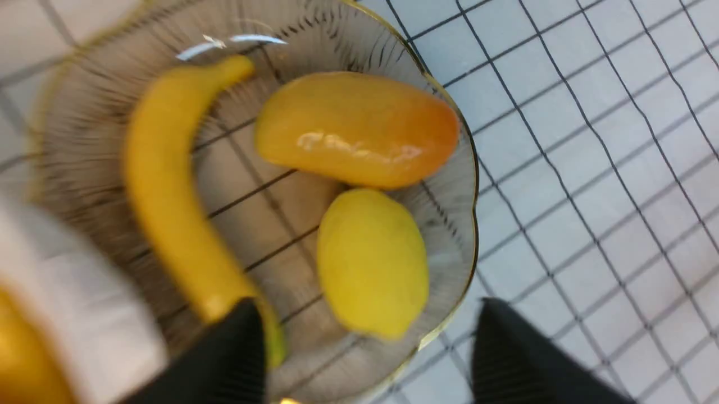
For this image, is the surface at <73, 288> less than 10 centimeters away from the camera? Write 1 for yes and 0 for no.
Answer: 0
